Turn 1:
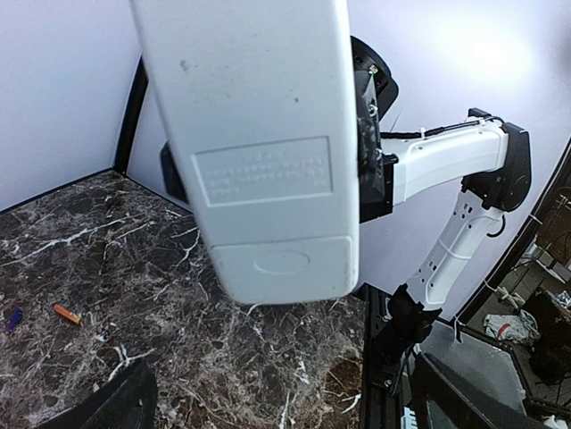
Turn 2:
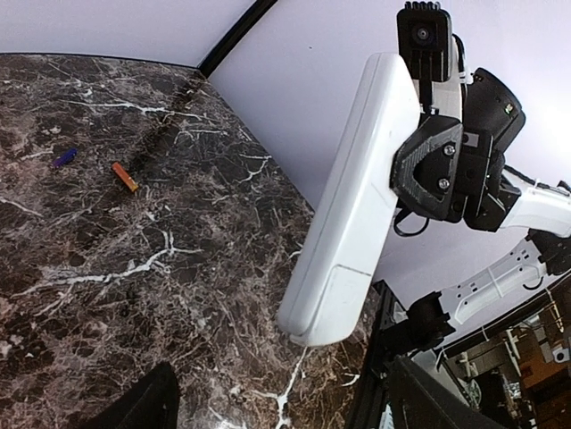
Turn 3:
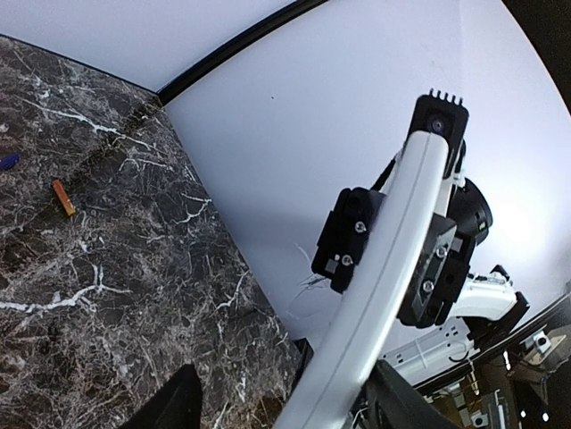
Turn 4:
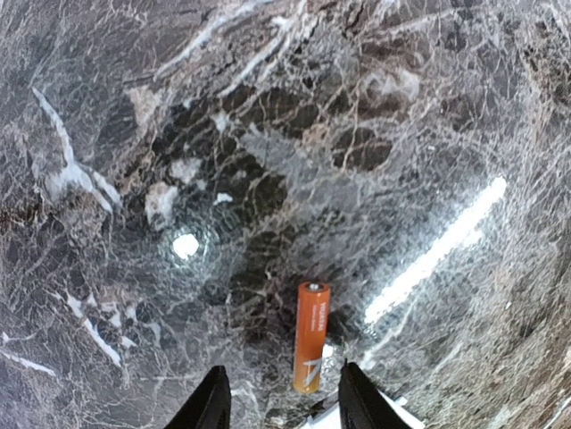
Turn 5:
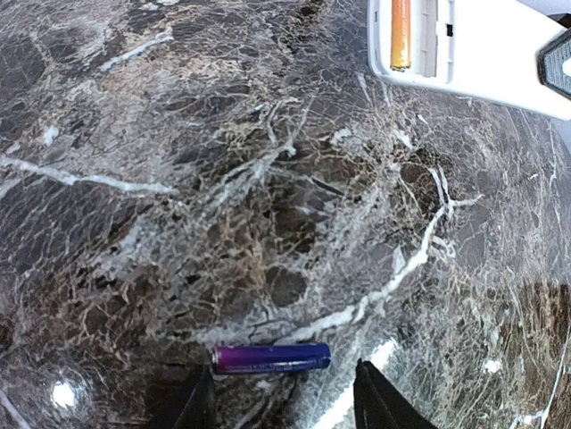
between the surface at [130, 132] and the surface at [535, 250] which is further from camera the surface at [535, 250]
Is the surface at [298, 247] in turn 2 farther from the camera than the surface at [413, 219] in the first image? no
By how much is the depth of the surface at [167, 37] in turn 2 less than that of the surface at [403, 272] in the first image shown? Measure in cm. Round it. 15 cm
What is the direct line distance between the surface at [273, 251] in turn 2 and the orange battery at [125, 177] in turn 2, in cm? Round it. 25 cm
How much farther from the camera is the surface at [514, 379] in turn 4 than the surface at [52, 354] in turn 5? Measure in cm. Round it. 3 cm
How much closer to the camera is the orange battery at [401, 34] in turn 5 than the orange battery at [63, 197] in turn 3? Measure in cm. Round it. 18 cm
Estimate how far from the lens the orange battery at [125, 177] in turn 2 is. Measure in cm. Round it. 33 cm
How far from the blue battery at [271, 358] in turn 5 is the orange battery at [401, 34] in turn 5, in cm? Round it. 13 cm
